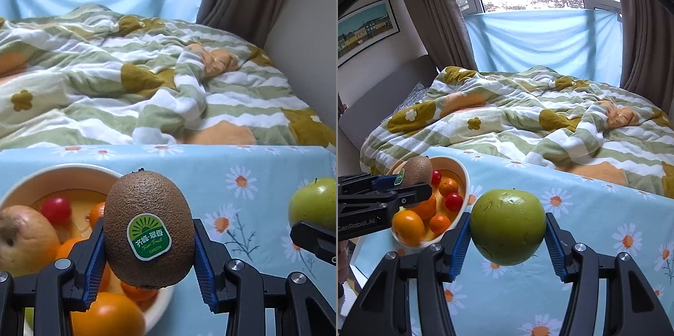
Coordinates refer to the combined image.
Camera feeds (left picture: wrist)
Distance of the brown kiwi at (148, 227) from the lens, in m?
0.095
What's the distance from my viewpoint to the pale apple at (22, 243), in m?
0.139
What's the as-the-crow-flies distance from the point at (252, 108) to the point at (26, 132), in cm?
70.5
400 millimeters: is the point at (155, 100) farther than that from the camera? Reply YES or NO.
YES.
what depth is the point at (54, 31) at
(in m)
0.595
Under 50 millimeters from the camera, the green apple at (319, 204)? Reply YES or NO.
NO.
